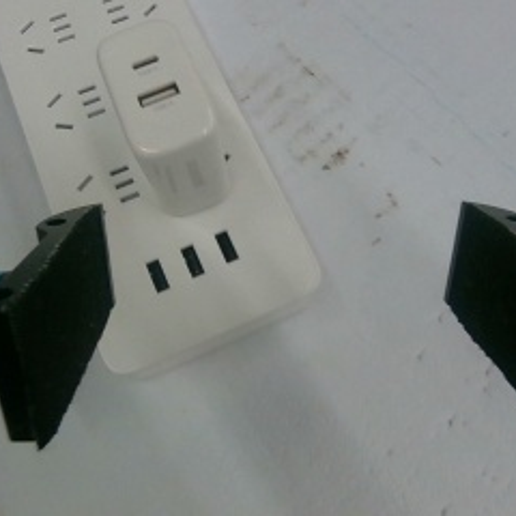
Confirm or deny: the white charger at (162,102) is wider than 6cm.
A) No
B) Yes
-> A) No
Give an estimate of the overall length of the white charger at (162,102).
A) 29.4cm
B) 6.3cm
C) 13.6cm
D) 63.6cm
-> B) 6.3cm
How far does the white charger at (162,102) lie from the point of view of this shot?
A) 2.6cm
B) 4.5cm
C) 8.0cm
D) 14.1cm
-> D) 14.1cm
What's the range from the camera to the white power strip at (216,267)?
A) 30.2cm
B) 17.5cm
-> B) 17.5cm
